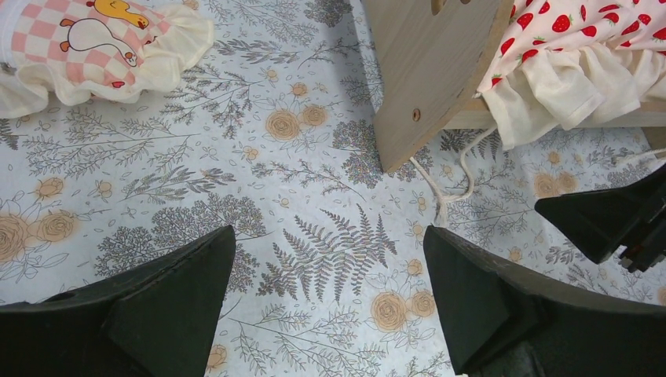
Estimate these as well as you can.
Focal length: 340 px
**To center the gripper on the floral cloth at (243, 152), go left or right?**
The answer is left.

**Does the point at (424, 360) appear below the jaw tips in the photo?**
Yes.

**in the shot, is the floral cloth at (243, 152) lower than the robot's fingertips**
No.

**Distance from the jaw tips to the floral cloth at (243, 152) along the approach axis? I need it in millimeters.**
About 190 millimeters along the axis.

